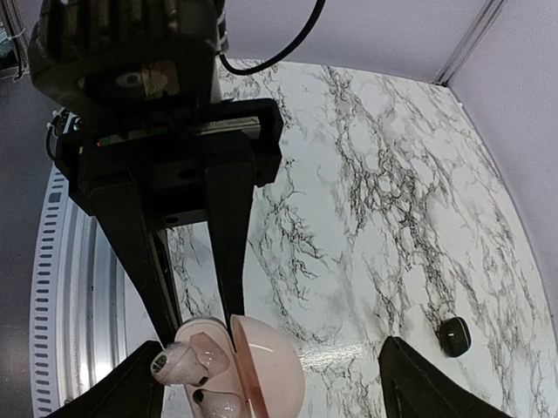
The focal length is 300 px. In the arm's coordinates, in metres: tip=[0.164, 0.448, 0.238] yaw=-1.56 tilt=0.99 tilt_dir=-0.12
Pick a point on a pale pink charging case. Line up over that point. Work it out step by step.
Pale pink charging case: pixel (264, 374)
Going straight down, the gripper lands at: (275, 359)
Offset right in the image: about -0.006 m
Offset up in the image: about -0.005 m
Image right, in the arm's axes = (cos(yaw), sin(yaw)) = (cos(-1.56), sin(-1.56)) = (0.011, -1.000)
Image up, in the arm's axes = (-sin(yaw), cos(yaw)) = (1.000, 0.011)
Move = offset right * image right + offset up * image up = -0.006 * (0.011, -1.000) + (-0.005) * (1.000, 0.011) = (-0.005, 0.006) m
New position = tip + move = (0.164, 0.448) + (-0.005, 0.006) = (0.159, 0.454) m
Distance to move = sqrt((-0.005)^2 + 0.006^2) = 0.008 m
Already lined up (within 0.02 m)? 0.008 < 0.02, so yes
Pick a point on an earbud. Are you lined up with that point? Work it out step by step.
Earbud: pixel (215, 404)
Going straight down, the gripper lands at: (275, 359)
Offset right in the image: about -0.020 m
Offset up in the image: about -0.016 m
Image right, in the arm's axes = (cos(yaw), sin(yaw)) = (cos(-1.56), sin(-1.56)) = (0.011, -1.000)
Image up, in the arm's axes = (-sin(yaw), cos(yaw)) = (1.000, 0.011)
Move = offset right * image right + offset up * image up = -0.020 * (0.011, -1.000) + (-0.016) * (1.000, 0.011) = (-0.016, 0.020) m
New position = tip + move = (0.164, 0.448) + (-0.016, 0.020) = (0.148, 0.468) m
Distance to move = sqrt((-0.016)^2 + 0.020^2) = 0.026 m
Lined up (within 0.02 m)? 0.026 >= 0.02, so no
